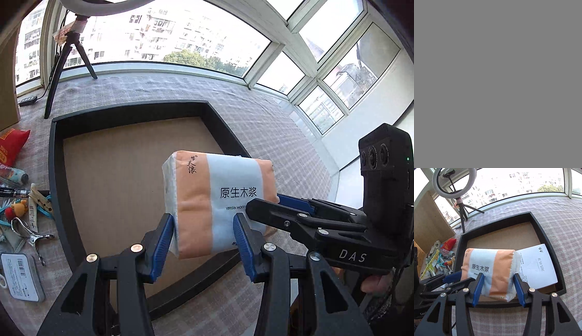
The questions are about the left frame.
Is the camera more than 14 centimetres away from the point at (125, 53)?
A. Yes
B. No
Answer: A.
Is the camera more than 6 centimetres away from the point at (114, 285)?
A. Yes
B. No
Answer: A.
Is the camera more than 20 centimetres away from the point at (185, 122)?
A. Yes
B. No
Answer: A.
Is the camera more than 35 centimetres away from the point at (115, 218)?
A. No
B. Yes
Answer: A.
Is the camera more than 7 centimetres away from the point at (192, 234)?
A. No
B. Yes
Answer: B.
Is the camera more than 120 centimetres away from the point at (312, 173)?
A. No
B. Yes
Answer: A.
